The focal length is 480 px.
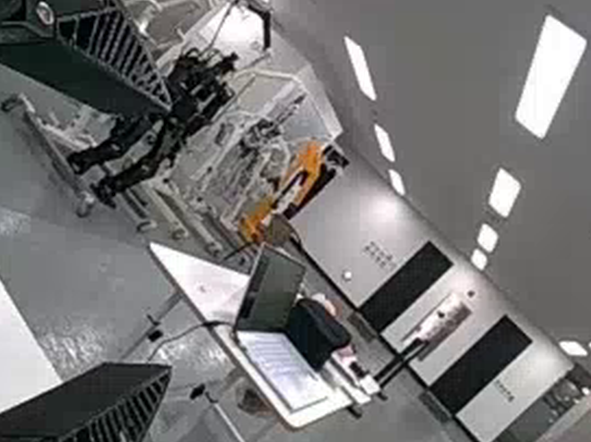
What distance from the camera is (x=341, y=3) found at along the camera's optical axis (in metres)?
4.984

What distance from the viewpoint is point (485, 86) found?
377.9cm

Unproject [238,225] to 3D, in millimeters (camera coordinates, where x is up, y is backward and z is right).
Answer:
(-65, -6719, -770)

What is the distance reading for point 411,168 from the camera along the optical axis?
754.3cm

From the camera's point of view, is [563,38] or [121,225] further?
[121,225]

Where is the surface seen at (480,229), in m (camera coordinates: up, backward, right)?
(-0.132, -6.955, 2.820)

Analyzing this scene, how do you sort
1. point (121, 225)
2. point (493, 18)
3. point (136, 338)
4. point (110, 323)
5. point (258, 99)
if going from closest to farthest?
point (136, 338), point (110, 323), point (493, 18), point (121, 225), point (258, 99)

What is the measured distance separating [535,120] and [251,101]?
3.946 m

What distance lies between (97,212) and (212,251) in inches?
58.24

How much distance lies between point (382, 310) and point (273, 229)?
453.0cm

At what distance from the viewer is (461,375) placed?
8626mm

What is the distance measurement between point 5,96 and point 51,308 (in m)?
2.349

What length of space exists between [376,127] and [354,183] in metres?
1.937

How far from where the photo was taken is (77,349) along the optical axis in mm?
2008

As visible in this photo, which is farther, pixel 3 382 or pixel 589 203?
pixel 589 203

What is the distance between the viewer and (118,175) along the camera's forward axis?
3.484m

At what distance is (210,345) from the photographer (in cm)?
302.4

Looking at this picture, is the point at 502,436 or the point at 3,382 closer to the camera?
the point at 3,382

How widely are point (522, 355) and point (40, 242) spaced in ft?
28.136

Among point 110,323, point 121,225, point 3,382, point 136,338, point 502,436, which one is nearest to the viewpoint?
point 3,382

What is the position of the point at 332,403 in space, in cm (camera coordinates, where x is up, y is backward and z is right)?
(-53.0, -134.7, 10.9)

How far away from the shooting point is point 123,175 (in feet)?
11.415

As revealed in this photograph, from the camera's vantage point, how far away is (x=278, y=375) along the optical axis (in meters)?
1.158
